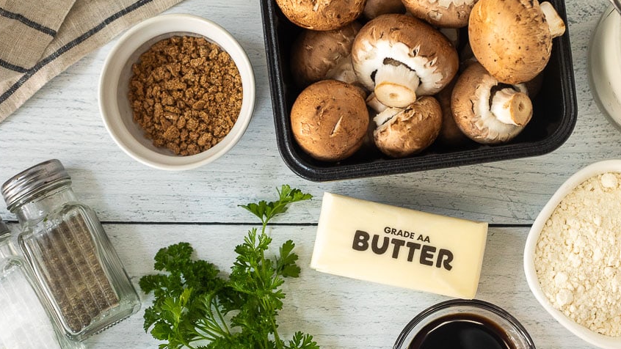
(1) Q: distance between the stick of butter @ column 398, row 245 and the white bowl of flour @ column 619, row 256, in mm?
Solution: Looks like 108 millimeters.
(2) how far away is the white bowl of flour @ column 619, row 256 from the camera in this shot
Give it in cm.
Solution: Maybe 39.9 centimeters.
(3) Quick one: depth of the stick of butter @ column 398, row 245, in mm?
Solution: 404 millimeters from the camera.
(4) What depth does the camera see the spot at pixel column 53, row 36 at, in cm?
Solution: Estimated at 41.5 centimeters.
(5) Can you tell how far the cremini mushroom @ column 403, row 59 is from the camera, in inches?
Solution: I'd estimate 14.3 inches.
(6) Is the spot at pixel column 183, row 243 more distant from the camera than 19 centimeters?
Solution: Yes
